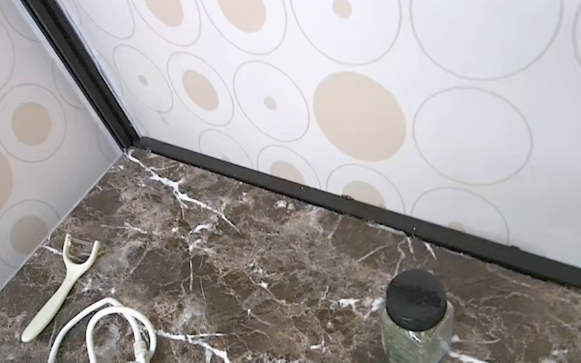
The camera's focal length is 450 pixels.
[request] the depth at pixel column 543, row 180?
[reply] approximately 41.3cm
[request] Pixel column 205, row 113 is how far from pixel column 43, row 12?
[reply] approximately 24.7cm
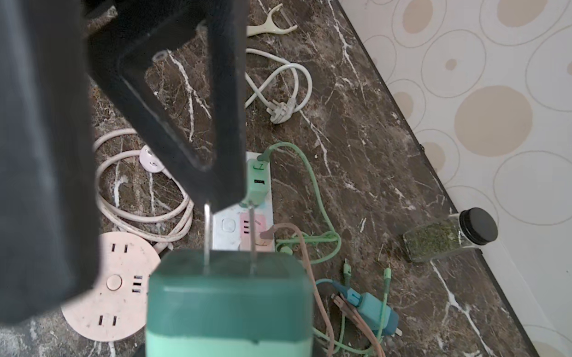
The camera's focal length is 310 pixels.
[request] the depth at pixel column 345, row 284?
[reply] approximately 43.0cm
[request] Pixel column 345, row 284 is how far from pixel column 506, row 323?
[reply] approximately 27.3cm
